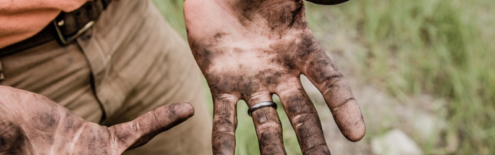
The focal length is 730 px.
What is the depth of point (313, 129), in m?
0.581
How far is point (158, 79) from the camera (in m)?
0.739
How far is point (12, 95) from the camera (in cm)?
54.5
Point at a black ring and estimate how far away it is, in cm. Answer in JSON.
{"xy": [261, 106], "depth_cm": 60.5}
